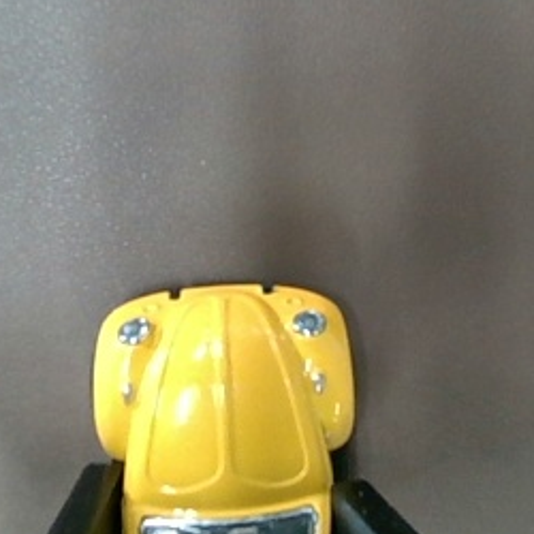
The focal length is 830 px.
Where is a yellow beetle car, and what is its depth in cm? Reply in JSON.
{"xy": [223, 383], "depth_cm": 13.5}
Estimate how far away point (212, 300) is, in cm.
14.2
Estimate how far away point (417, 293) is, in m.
0.17
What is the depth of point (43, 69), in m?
0.16
